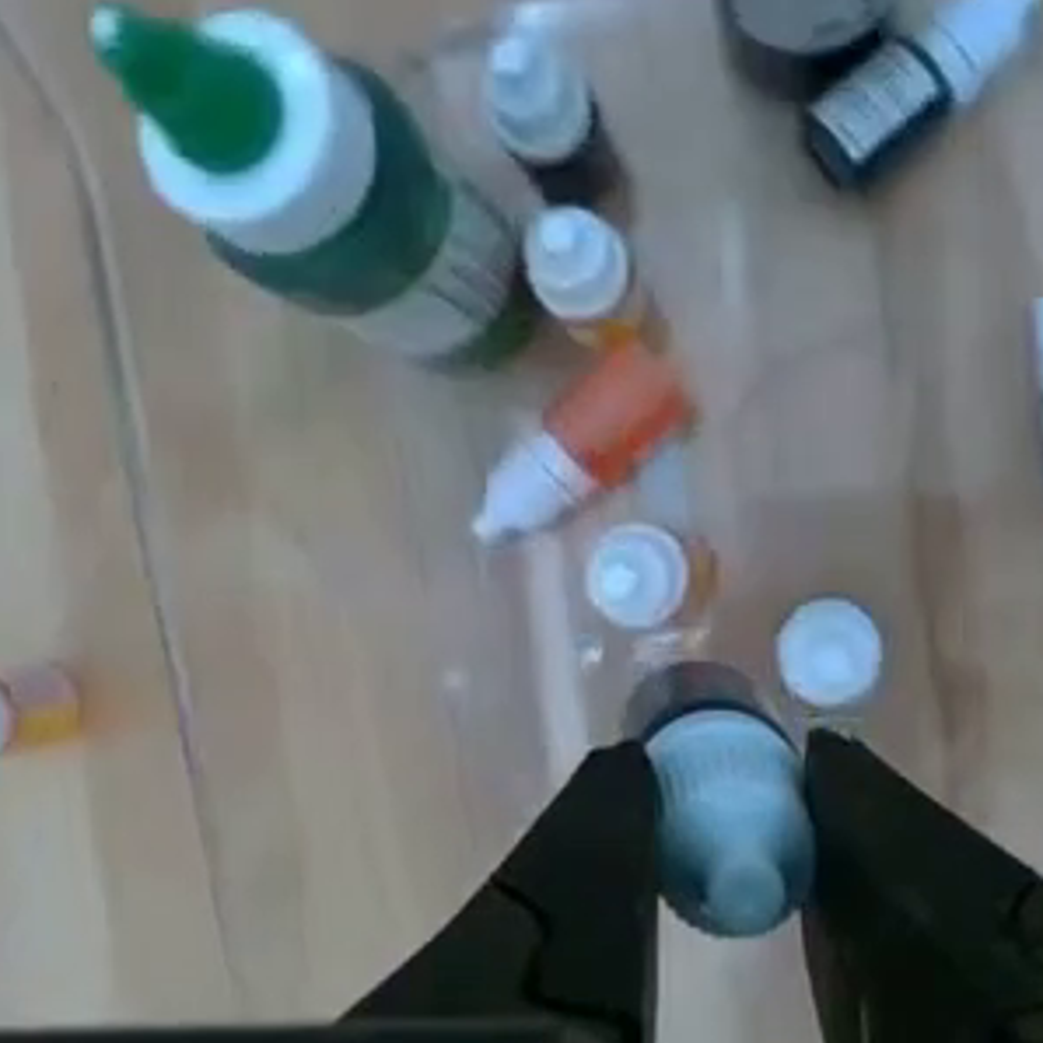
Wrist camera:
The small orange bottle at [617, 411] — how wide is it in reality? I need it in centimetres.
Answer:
That'd be about 1.7 cm.
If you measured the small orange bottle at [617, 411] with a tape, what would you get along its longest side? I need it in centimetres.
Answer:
It comes to about 4.8 cm.
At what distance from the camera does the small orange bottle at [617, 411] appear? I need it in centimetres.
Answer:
Estimated at 21.3 cm.
